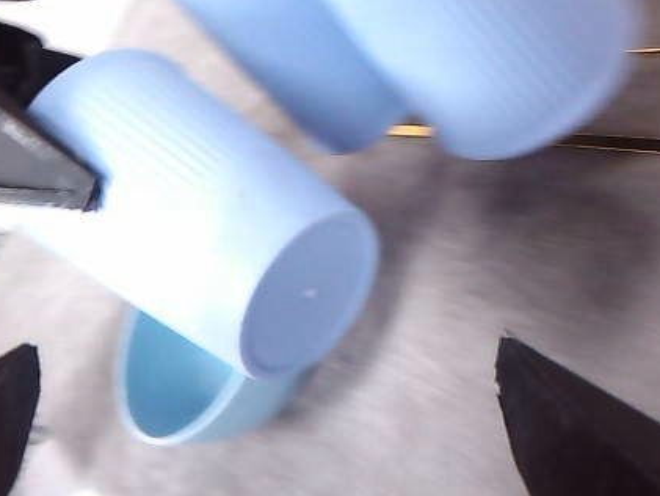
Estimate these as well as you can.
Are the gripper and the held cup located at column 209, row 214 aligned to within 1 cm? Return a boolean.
False
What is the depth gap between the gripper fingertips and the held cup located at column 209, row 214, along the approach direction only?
Roughly 9.0 cm
